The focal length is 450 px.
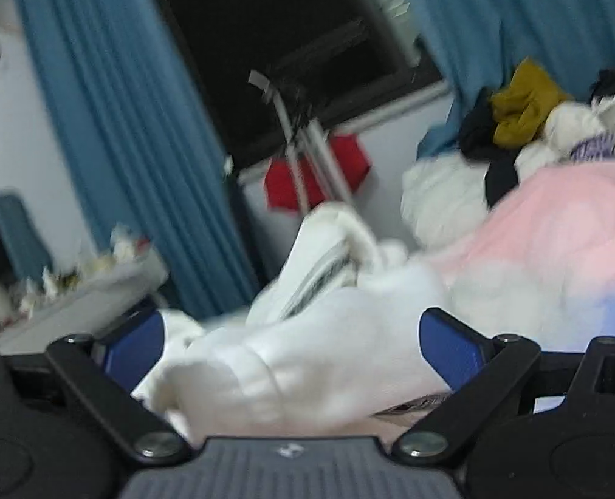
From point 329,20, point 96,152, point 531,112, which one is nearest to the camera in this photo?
point 531,112

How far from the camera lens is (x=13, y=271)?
1.581 m

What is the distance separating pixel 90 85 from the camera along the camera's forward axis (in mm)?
1830

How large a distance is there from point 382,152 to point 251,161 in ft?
1.838

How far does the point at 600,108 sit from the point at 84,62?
2.060m

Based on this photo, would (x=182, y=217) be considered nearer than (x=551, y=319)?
No

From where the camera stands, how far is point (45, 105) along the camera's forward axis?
1953 mm

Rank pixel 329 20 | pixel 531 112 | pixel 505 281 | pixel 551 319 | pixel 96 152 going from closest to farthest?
pixel 551 319
pixel 505 281
pixel 531 112
pixel 329 20
pixel 96 152

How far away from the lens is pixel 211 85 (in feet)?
6.068

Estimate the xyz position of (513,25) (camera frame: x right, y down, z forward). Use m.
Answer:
(0.701, -0.735, 1.265)

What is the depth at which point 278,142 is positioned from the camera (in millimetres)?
1788

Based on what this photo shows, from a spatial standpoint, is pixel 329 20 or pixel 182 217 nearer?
pixel 329 20

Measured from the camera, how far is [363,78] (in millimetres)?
1678

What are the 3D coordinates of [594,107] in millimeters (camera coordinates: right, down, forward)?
(720, -336, 921)

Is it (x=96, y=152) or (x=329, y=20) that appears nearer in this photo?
(x=329, y=20)

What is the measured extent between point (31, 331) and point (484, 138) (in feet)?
5.033

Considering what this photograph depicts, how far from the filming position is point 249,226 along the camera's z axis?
1.366 m

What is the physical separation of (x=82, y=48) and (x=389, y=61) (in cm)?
141.5

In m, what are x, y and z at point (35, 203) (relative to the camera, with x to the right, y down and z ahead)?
(-1.242, -0.188, 1.794)

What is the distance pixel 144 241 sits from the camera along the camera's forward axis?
198.3cm

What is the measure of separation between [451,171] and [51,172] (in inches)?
70.45

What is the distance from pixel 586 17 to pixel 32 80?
2492 millimetres

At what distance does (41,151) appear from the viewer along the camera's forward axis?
1882 millimetres
